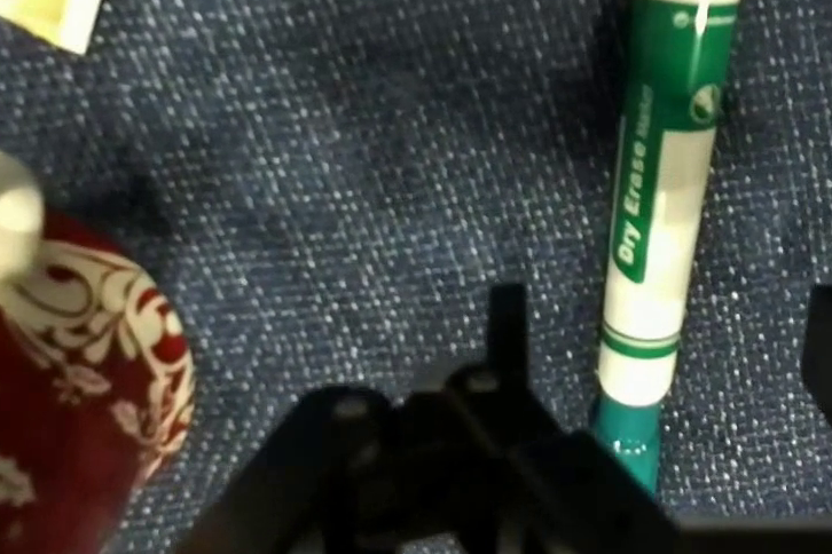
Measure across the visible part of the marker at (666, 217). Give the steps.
Actual size: about 1.8 cm
Edges: (612, 208), (700, 223)
Apparent size = sqrt((700 - 612)^2 + (223 - 208)^2) = 89 px
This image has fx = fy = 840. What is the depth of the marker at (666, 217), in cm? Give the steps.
Depth = focal length * actual size / apparent size = 840 * 1.8 / 89 = 17.0 cm
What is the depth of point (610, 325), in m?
0.184
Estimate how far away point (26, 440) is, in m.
0.134
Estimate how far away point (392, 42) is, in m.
0.165
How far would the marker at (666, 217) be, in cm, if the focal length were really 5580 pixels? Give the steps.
Depth = focal length * actual size / apparent size = 5580 * 1.8 / 89 = 112.9 cm
